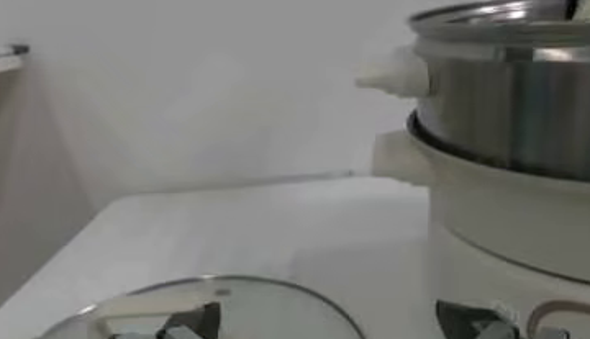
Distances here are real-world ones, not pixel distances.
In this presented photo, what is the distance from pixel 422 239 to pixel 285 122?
0.276 m

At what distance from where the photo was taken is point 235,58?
71.7cm

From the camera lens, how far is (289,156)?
755mm

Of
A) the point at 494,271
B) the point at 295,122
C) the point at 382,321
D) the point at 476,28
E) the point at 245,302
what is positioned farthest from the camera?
the point at 295,122

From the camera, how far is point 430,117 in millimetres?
342

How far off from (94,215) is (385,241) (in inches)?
18.59

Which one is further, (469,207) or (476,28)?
(469,207)

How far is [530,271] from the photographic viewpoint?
29.1cm

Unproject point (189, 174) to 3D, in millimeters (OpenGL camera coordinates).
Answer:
(-151, -7, -777)

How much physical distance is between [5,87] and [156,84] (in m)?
0.216

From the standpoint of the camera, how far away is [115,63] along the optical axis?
73.3cm

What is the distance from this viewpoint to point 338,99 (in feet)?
2.371

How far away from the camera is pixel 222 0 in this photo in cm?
69.5

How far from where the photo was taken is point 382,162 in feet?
1.230

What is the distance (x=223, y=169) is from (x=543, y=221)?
1.791ft

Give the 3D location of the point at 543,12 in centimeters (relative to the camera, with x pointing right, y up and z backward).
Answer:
(20.5, 13.0, -44.9)

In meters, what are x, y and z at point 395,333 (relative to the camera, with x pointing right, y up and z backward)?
(0.076, -0.123, -0.400)

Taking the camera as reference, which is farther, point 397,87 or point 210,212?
point 210,212

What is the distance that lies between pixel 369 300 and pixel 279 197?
0.283 meters

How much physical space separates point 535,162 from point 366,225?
33.3cm

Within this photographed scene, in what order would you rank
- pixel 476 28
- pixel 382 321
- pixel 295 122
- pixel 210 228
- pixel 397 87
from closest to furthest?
pixel 476 28 < pixel 397 87 < pixel 382 321 < pixel 210 228 < pixel 295 122

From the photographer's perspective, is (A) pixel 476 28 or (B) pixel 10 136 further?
(B) pixel 10 136

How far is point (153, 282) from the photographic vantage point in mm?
528
